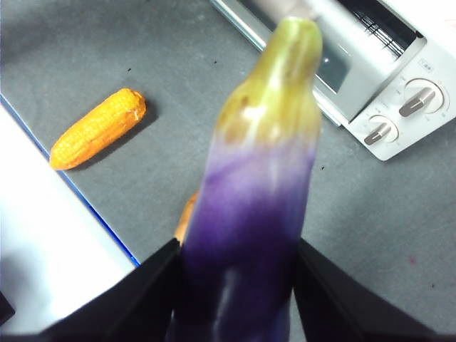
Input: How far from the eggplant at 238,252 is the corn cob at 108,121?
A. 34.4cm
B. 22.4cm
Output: A
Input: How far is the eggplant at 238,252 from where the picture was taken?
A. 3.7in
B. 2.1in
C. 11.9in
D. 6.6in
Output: A
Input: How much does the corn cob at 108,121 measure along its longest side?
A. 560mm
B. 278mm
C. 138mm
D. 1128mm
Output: C
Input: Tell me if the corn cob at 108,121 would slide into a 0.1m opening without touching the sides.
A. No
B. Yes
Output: B
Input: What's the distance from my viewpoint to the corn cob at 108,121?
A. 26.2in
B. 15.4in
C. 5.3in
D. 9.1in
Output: B
